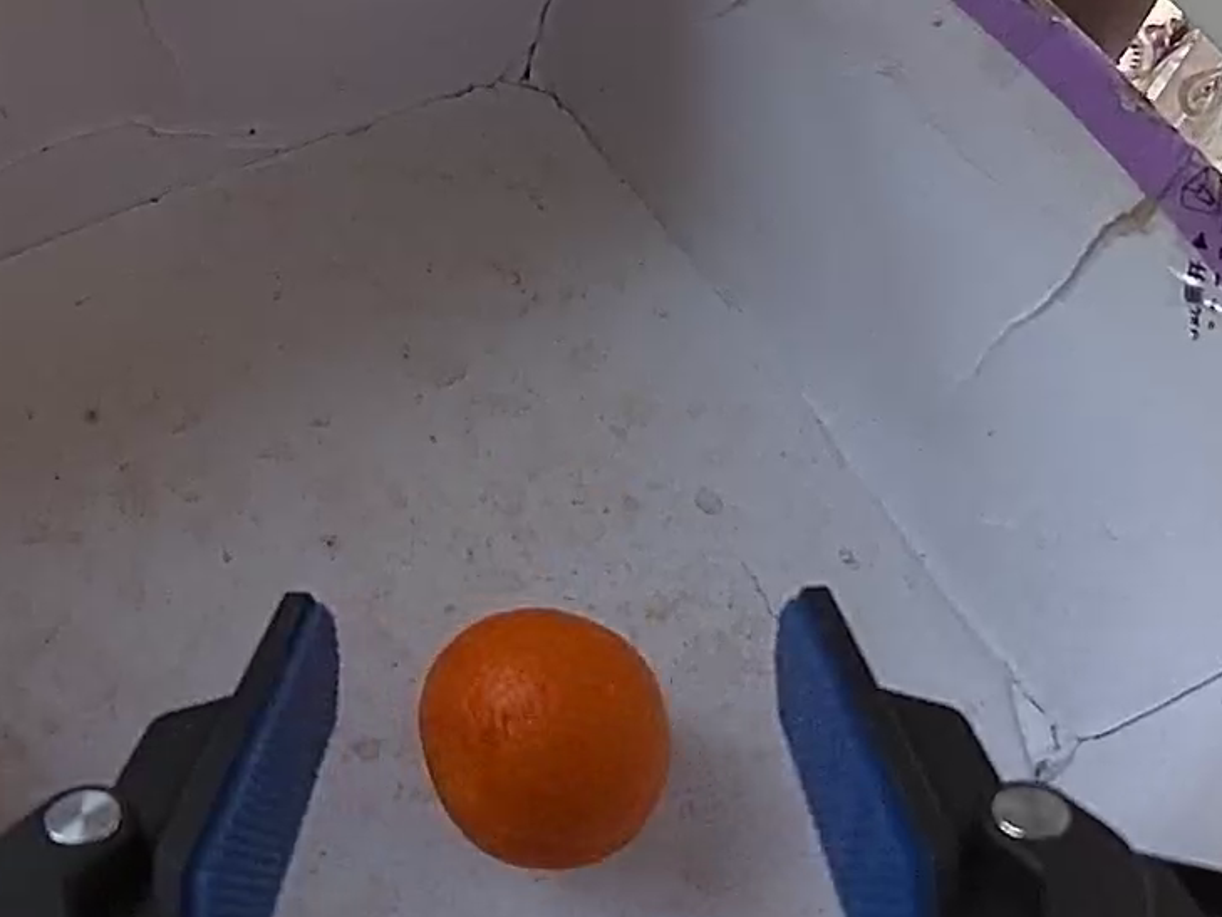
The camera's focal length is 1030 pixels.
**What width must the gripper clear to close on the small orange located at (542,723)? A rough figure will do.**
4 centimeters

